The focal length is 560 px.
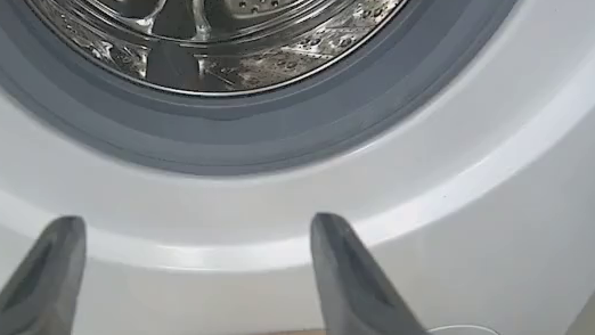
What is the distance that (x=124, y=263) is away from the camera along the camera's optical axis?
1.321 ft

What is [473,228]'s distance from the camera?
0.427 metres

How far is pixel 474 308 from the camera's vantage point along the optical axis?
49.3cm

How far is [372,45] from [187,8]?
30.2cm

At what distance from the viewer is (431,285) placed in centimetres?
46.4

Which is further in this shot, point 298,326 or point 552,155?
point 298,326

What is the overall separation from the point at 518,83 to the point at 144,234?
27.7 centimetres

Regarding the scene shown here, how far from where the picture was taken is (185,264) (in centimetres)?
41.6

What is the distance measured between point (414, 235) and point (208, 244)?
0.154 metres

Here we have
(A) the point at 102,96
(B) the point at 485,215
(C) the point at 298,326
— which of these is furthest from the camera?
(C) the point at 298,326

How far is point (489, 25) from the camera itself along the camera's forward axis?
34.8cm

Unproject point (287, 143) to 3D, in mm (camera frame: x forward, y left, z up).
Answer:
(382, 8, 16)

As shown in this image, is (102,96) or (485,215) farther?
(485,215)

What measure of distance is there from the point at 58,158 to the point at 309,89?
18.7 cm

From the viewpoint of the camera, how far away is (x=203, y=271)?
419mm

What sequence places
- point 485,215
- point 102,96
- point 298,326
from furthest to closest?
point 298,326, point 485,215, point 102,96

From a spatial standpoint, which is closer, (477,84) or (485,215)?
(477,84)

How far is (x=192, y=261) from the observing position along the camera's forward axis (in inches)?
16.47

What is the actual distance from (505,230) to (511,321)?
0.413 feet

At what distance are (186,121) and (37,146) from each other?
10.6cm

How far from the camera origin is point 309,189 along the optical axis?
1.342ft

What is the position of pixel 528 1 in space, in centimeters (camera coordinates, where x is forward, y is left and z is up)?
(34.5, -13.1, 9.5)

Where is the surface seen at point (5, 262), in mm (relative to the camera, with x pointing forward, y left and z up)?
(387, 219, -71)
